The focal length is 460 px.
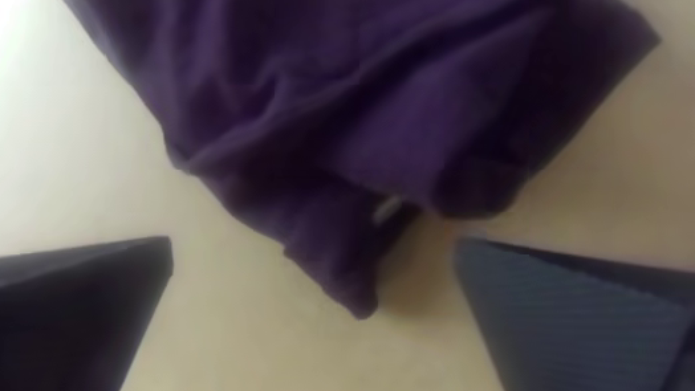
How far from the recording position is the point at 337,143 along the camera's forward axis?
121 mm

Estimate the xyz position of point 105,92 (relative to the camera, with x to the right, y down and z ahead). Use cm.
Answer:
(-12.0, -4.9, 19.9)

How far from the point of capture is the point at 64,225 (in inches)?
7.70

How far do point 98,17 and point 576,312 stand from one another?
0.176 metres

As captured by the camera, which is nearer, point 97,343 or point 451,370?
point 97,343

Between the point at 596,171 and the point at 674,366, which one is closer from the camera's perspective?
the point at 674,366

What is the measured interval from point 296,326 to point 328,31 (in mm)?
123

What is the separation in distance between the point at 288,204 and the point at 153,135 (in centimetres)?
8.7

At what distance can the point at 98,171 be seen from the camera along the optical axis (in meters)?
0.196

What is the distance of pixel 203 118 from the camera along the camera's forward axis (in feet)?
0.441

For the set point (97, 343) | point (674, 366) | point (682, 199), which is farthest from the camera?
point (682, 199)

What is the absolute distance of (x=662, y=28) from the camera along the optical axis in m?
0.191

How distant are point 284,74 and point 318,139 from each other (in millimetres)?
20

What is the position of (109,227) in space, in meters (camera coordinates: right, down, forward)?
(-0.111, 0.018, 0.194)

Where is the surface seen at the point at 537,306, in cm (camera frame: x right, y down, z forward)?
(3.3, 2.0, 7.3)

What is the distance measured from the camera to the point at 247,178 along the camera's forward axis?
13.5 centimetres

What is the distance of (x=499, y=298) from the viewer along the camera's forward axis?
8.7 cm

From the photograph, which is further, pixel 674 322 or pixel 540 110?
pixel 540 110

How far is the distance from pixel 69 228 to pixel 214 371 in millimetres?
99

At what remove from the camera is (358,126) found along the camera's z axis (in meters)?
0.118

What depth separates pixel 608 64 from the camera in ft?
0.408

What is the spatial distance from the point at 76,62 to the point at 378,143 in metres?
0.181

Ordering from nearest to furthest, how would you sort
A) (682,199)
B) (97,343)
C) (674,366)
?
1. (674,366)
2. (97,343)
3. (682,199)
